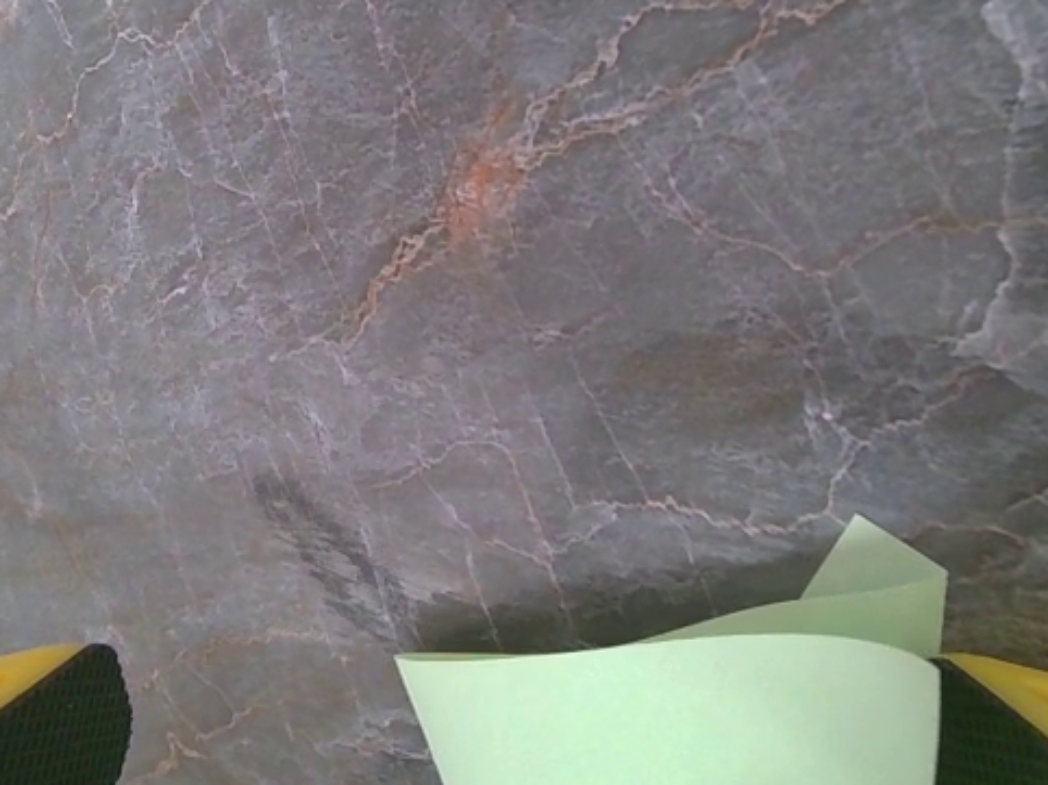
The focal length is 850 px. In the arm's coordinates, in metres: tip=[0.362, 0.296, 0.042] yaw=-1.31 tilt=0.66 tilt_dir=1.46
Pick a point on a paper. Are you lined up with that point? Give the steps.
Paper: pixel (725, 766)
Where the gripper would land if lowered vertically: (628, 598)
Error right in the picture ≈ 0.015 m
Error up in the picture ≈ -0.016 m
Picture right, in the arm's axes = (cos(yaw), sin(yaw)) = (cos(-1.31), sin(-1.31)) = (0.258, -0.966)
Picture up, in the arm's axes = (-sin(yaw), cos(yaw)) = (0.966, 0.258)
Move = error right * picture right + error up * picture up = 0.015 * (0.258, -0.966) + (-0.016) * (0.966, 0.258) = (-0.012, -0.019) m
New position = tip + move = (0.362, 0.296) + (-0.012, -0.019) = (0.350, 0.277) m
Length of the move = sqrt((-0.012)^2 + (-0.019)^2) = 0.022 m
Lined up (within 0.02 m)? 0.022 >= 0.02, so no
